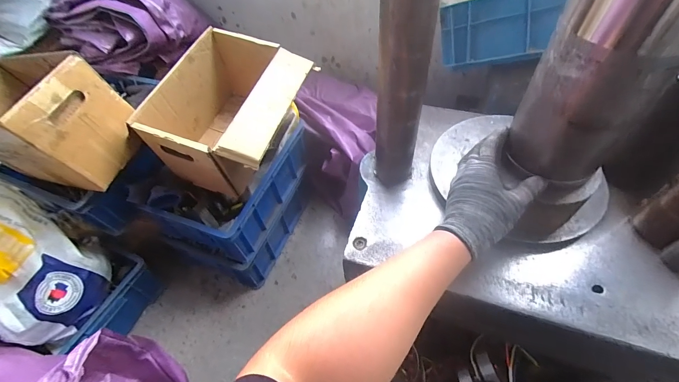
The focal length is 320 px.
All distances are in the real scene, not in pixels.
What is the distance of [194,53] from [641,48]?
0.78 meters

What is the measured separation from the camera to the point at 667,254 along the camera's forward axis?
43.4 cm

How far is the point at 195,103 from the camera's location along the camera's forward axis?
0.79 meters

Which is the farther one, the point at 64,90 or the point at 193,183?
the point at 193,183

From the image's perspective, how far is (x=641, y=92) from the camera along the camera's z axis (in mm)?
306

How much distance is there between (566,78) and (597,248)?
276mm

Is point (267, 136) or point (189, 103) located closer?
point (267, 136)

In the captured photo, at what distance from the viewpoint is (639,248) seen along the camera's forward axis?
1.506 feet

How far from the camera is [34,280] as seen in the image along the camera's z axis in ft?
2.22

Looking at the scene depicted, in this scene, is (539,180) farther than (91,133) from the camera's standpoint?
No

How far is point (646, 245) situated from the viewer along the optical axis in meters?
0.46

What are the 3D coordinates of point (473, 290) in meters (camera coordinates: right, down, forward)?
(0.184, 0.137, 0.440)

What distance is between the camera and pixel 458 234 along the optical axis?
38.6 centimetres

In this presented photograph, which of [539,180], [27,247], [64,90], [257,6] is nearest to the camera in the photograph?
[539,180]

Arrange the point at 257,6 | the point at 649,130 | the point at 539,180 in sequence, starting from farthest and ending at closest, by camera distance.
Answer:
the point at 257,6
the point at 649,130
the point at 539,180

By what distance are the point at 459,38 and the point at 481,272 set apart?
45.5 centimetres

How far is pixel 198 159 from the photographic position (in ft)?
2.19

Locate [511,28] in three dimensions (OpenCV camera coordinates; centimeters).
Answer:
(31.7, -29.9, 59.0)

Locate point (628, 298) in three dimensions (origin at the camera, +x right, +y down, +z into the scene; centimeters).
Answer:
(37.6, 13.9, 41.7)

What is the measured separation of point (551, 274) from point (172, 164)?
0.74 m

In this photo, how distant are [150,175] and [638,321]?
0.95 meters

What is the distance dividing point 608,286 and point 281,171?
2.282 feet

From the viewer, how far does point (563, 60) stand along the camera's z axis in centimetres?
32.1
